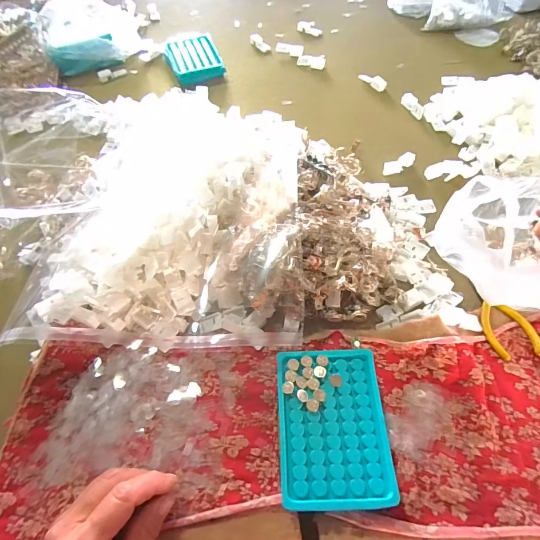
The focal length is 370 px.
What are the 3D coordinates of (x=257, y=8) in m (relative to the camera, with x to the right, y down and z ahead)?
(-0.031, -0.626, 0.879)

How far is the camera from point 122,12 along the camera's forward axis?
2.736 feet

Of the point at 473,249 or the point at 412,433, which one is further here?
the point at 473,249

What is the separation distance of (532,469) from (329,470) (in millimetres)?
187

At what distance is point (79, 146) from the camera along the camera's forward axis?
49.3 cm

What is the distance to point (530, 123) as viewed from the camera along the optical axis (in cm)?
54.4

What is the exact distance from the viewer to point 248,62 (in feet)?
2.477

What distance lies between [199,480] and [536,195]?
1.518 ft

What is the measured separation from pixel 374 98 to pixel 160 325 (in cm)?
55.3

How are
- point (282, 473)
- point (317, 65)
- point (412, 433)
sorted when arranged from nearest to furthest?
1. point (282, 473)
2. point (412, 433)
3. point (317, 65)

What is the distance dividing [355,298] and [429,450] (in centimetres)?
17.1

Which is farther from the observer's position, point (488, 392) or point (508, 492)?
point (488, 392)

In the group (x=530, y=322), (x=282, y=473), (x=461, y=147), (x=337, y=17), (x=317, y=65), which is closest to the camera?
(x=282, y=473)

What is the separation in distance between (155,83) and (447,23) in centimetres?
62.6

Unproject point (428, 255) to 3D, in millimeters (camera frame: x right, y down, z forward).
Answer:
(199, -18, 463)

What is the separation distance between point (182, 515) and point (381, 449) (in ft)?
0.600

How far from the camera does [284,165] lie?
529 millimetres

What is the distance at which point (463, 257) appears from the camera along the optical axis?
17.02 inches

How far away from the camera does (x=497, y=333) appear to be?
405 millimetres

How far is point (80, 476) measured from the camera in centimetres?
34.0

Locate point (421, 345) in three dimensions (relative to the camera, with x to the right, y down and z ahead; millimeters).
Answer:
(158, 79, 383)

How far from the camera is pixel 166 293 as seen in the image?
41.8 centimetres
